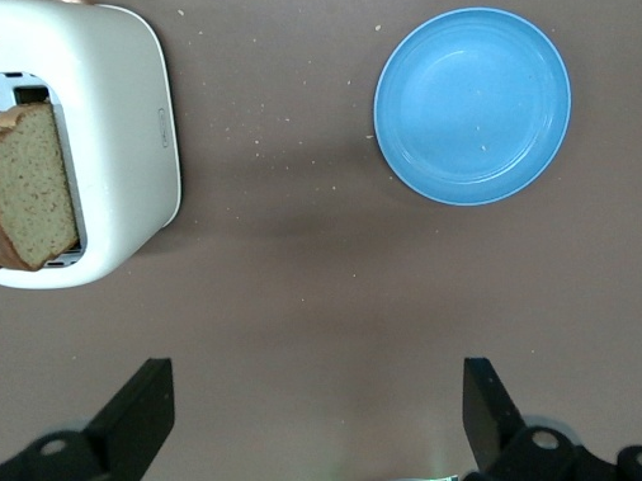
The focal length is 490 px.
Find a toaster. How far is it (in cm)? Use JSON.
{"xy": [72, 52], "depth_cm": 34.5}
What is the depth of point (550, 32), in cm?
49.6
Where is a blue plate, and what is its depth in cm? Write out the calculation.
Pixel: (472, 107)
Endpoints: (374, 106), (570, 106)
Span in pixels = 570 − 374 = 196 px
True span ≈ 19.8 cm
Distance from the camera = focal length × true span ÷ span in pixels = 490 × 19.8 ÷ 196 = 49.5 cm
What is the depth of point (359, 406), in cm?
61.7
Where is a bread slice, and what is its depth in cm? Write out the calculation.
Pixel: (13, 170)
Endpoints: (1, 113), (32, 269)
Span in pixels = √((32 − 1)² + (269 − 113)²) = 159 px
True span ≈ 10.7 cm
Distance from the camera = focal length × true span ÷ span in pixels = 490 × 10.7 ÷ 159 = 33.0 cm
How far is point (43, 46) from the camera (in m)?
0.340
